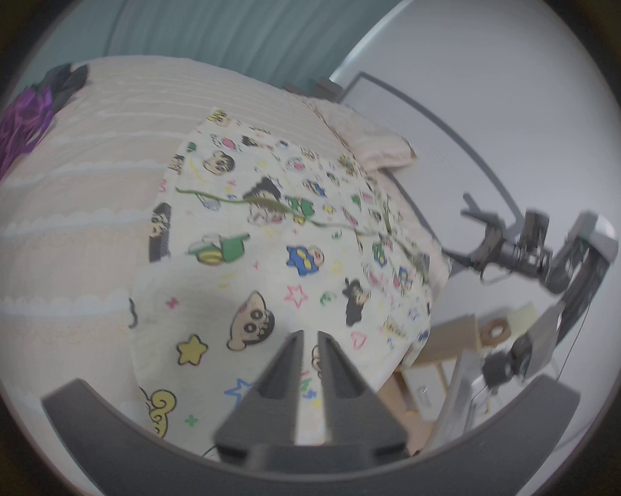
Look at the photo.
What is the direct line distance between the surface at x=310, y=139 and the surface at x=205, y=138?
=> Roughly 342 mm.
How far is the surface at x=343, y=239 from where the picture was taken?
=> Roughly 244 mm.
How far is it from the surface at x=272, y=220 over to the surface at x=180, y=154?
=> Roughly 149 mm.
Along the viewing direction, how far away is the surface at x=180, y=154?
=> Roughly 161 mm.
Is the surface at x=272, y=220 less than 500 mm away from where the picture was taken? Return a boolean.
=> True
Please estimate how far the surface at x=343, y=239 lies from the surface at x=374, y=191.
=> Roughly 316 mm.
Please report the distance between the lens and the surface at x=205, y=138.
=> Roughly 202 mm.
